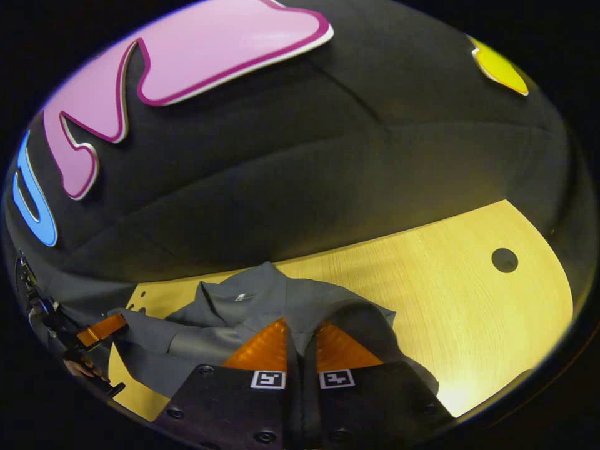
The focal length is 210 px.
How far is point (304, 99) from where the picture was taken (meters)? About 0.122m.
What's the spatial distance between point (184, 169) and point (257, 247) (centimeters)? About 17.9cm.
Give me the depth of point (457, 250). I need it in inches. About 10.1in.
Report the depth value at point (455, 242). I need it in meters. About 0.270m.
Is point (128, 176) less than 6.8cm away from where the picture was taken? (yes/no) No.
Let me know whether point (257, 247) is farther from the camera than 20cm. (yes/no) Yes.
